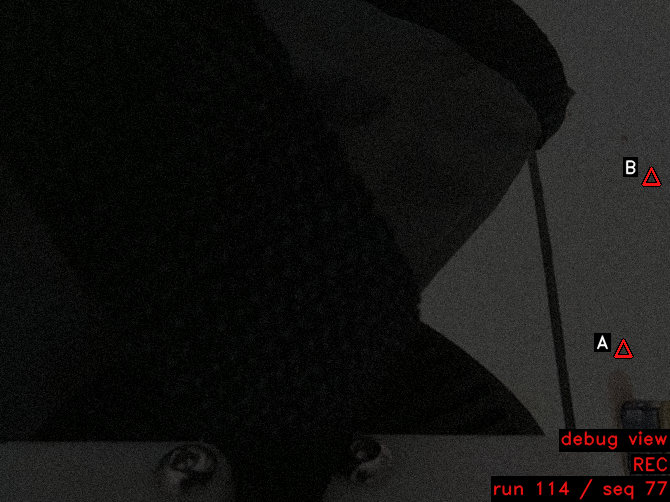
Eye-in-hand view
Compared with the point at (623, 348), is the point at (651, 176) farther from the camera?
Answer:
Yep
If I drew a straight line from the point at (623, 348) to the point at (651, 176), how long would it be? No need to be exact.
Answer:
About 10 in
